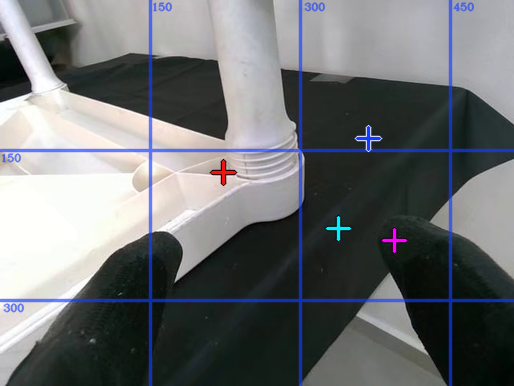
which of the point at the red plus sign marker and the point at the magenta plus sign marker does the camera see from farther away Probably the point at the red plus sign marker.
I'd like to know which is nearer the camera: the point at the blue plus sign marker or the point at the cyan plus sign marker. Looks like the point at the cyan plus sign marker.
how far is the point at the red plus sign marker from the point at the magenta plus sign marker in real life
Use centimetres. My estimate is 19.5 centimetres.
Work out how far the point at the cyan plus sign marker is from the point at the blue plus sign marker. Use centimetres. ~14.0 centimetres
